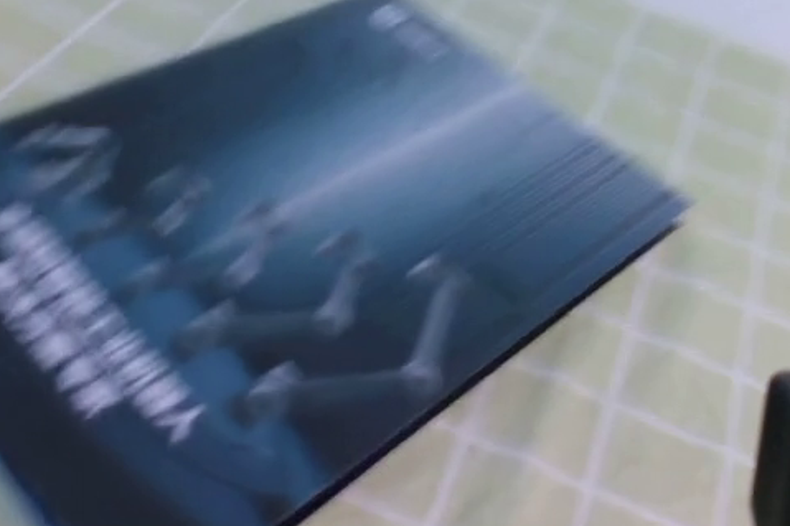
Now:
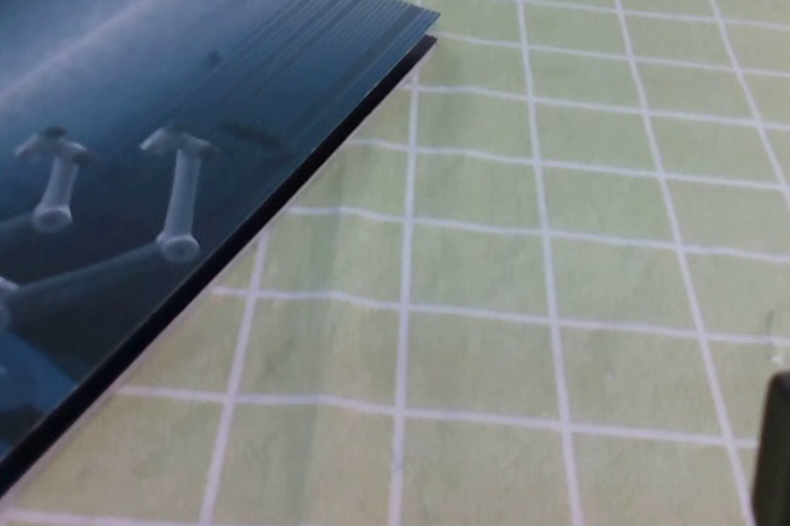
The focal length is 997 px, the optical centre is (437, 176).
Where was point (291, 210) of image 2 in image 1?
[514, 363]
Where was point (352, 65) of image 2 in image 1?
[600, 234]
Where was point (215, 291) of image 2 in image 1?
[438, 423]
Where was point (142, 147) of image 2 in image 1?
[411, 273]
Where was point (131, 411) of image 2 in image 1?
[353, 513]
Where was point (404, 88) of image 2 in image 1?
[638, 265]
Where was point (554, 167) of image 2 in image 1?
[754, 388]
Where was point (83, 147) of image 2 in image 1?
[367, 259]
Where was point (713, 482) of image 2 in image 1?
out of view
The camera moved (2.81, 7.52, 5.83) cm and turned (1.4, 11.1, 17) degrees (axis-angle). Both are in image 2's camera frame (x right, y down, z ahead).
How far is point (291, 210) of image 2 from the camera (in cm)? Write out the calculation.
Same point in image 1: (514, 363)
Lens distortion: small
Without the rotation = (514, 363) rotated by (-1.4, -11.1, -17) degrees = (378, 385)
Parallax in y = 385 − 210 = 175 px
Pixels from centre = 385 − 176 = 209 px
Depth = (focal length × move down − pixels from centre × move ahead) / parallax = (997 × 7.52 − 209 × 5.83) / 175 = (7497.44 − 1218.47) / 175 = 6278.97 / 175 = 35.9 cm
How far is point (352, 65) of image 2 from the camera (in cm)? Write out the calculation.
Same point in image 1: (600, 234)
Lens distortion: small
Without the rotation = (600, 234) rotated by (-1.4, -11.1, -17) degrees = (422, 236)
Parallax in y = 236 − 65 = 171 px
Pixels from centre = 236 − 176 = 60 px
Depth = (focal length × move down − pixels from centre × move ahead) / parallax = (997 × 7.52 − 60 × 5.83) / 171 = (7497.44 − 349.8) / 171 = 7147.64 / 171 = 41.8 cm
